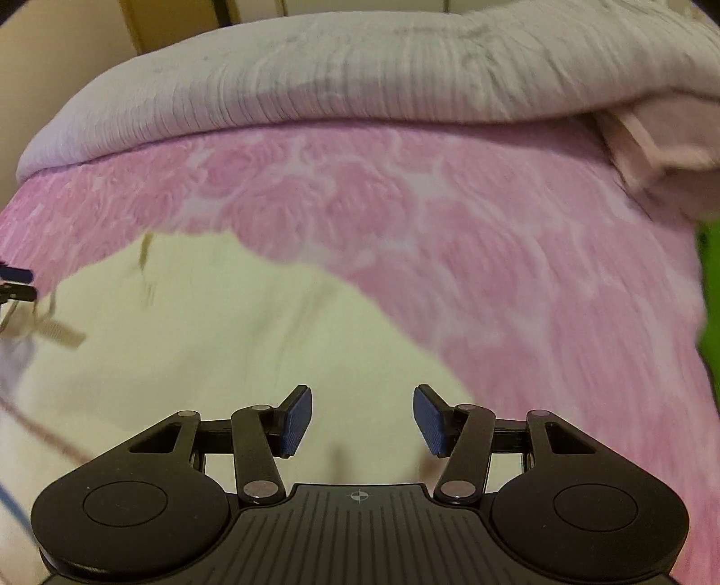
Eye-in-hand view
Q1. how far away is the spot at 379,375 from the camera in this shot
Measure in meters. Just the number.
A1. 0.221

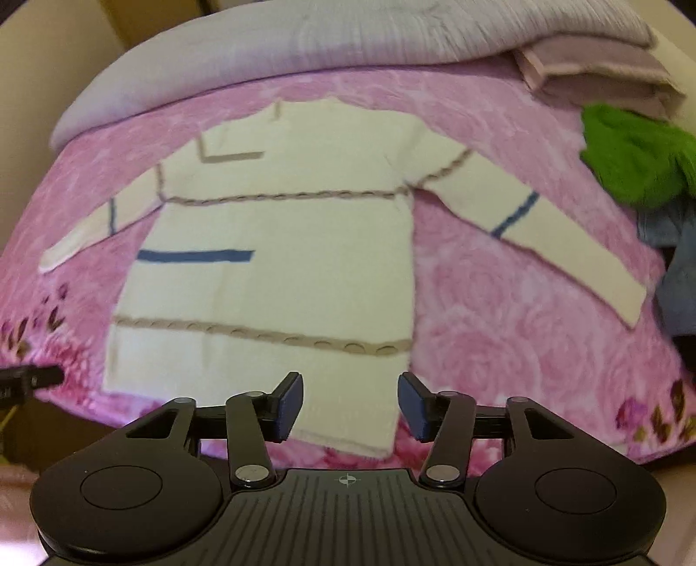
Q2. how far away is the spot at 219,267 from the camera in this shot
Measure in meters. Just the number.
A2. 0.440

